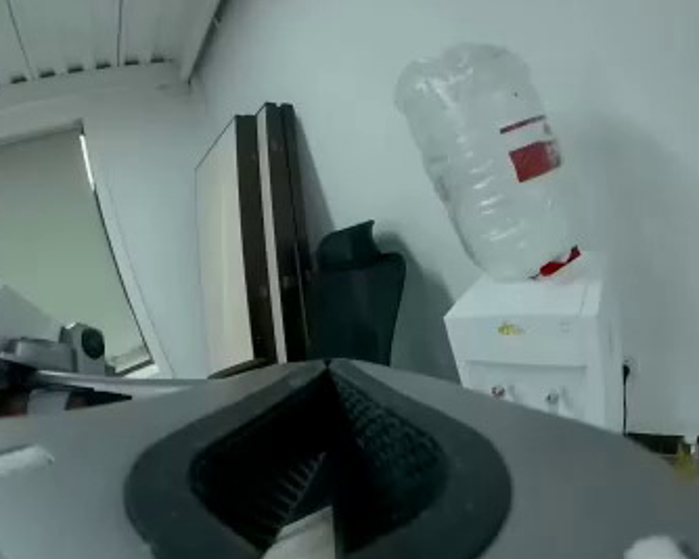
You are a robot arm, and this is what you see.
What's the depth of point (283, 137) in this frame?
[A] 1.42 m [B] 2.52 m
A
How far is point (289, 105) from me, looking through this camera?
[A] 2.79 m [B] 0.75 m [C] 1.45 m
C
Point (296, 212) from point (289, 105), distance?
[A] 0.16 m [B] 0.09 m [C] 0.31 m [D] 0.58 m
D
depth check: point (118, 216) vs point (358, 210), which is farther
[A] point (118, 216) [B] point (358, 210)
A
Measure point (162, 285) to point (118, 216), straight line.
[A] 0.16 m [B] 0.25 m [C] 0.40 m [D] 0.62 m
D
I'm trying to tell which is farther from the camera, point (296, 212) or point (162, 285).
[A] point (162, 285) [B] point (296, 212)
A
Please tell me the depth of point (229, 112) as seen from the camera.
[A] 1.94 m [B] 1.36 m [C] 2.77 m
A
